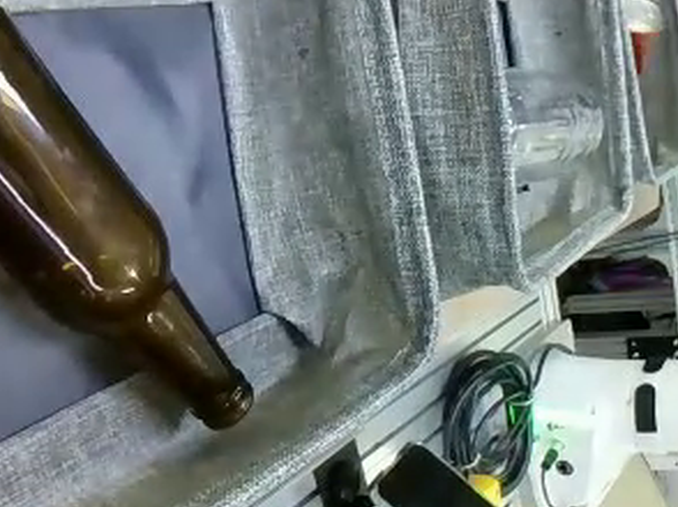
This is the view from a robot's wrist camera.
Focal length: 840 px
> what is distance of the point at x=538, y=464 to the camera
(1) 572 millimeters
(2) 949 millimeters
2
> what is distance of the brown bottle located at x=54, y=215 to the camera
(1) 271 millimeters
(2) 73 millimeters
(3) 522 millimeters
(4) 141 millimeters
1
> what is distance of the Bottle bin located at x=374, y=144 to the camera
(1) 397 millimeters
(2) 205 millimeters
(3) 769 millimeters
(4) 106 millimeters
1
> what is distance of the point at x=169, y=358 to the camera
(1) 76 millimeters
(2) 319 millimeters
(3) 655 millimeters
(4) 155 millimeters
2
